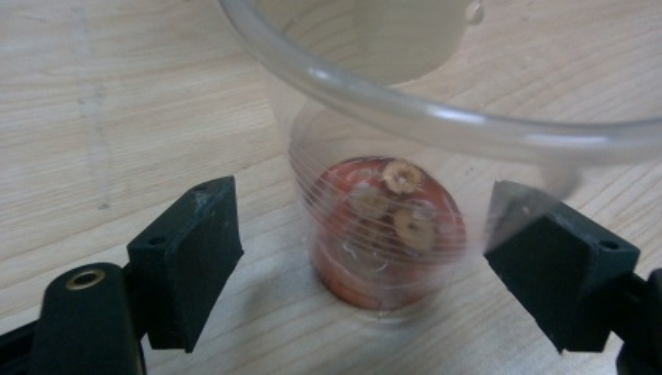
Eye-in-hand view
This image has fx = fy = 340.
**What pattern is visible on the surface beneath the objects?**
The surface displays a pale wood-grain pattern.

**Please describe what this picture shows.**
The picture shows a transparent plastic cup between two black gripper jaws above a light wooden surface, with a reddish round object and small tan rings visible through the cup.

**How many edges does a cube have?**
Twelve edges.

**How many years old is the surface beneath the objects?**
The age of the surface cannot be determined from the photograph.

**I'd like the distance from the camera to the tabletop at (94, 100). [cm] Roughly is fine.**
16 centimeters

